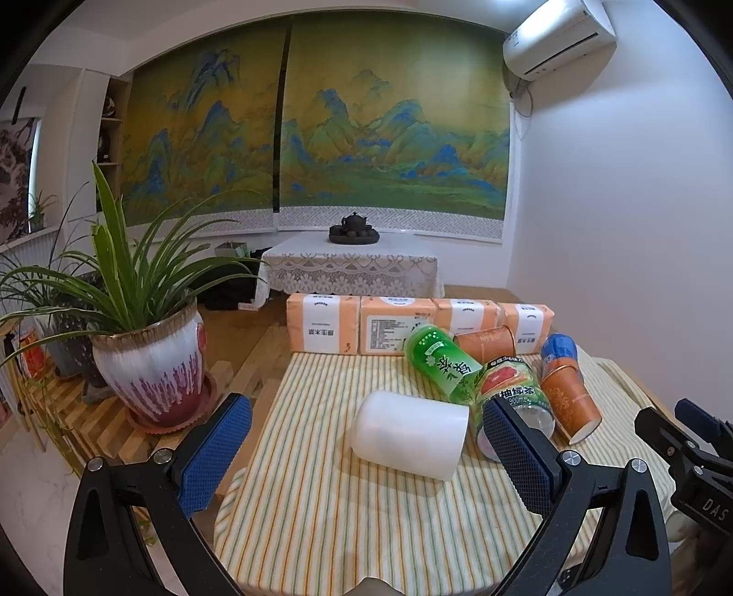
true distance the surface at <417, 221> to the tabletop at <321, 514> ... 1.690 m.
nearest to cam (the surface at <236, 318>|the tabletop at <321, 514>) ... The tabletop at <321, 514>.
depth reading for the surface at <564, 307> ... 1.174 m.
the surface at <230, 370> z distance from camera ... 0.419 m.
depth at the surface at <412, 479> ... 0.233 m.
